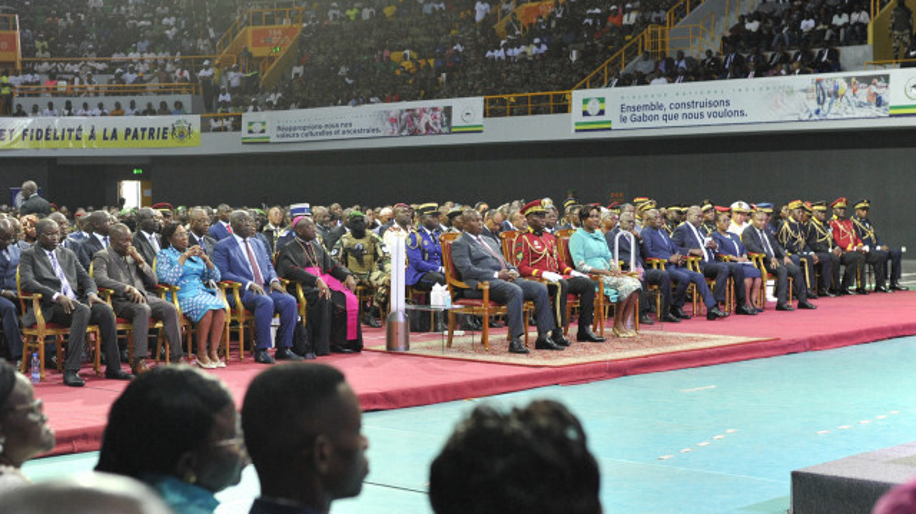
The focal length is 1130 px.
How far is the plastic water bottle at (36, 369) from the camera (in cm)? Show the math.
Opposite edges: (35, 352), (35, 383)
True size ≈ 23.0 cm
Size in the image = 383 - 352 = 31 px
Distance from the camera = focal length * true size / size in the image = 1130 * 23.0 / 31 = 838.4 cm
